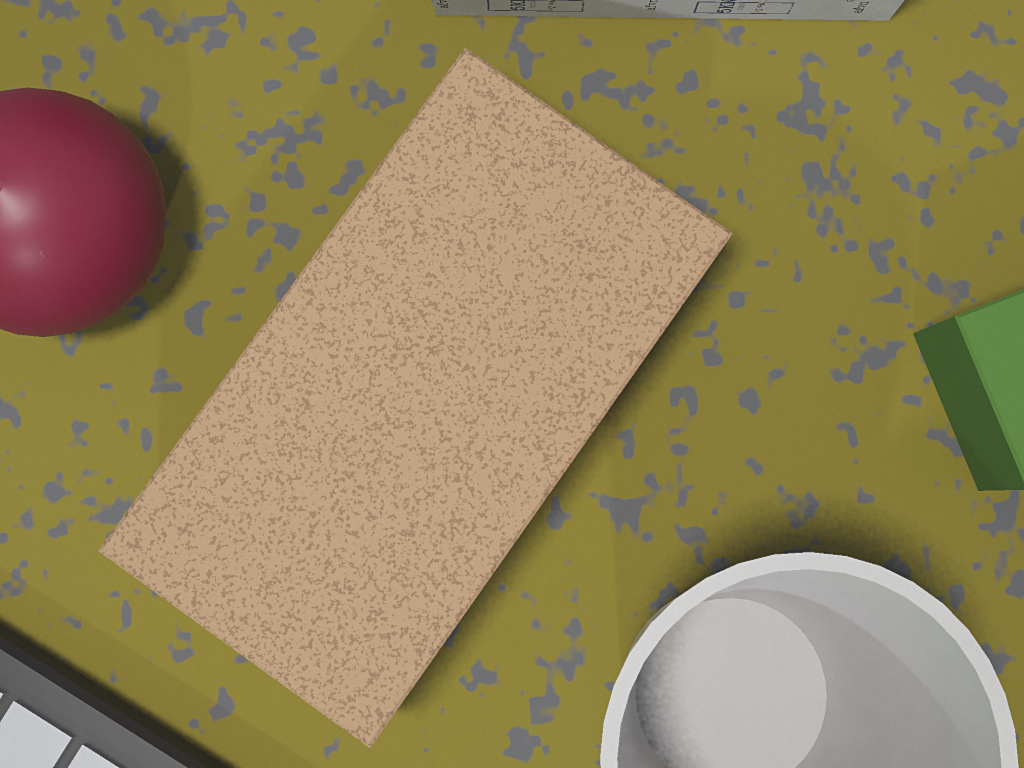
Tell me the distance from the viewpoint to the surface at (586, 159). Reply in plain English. The camera is 30.5 centimeters from the surface at (586, 159).
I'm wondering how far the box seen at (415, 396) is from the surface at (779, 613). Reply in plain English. About 11.0 centimeters apart.
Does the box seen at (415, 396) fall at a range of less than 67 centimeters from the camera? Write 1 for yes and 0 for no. 1
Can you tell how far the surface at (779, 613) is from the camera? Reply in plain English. Maybe 34.5 centimeters.
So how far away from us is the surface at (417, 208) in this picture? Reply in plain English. About 30.4 centimeters.
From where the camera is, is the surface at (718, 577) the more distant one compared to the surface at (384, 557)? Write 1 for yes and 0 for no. 0
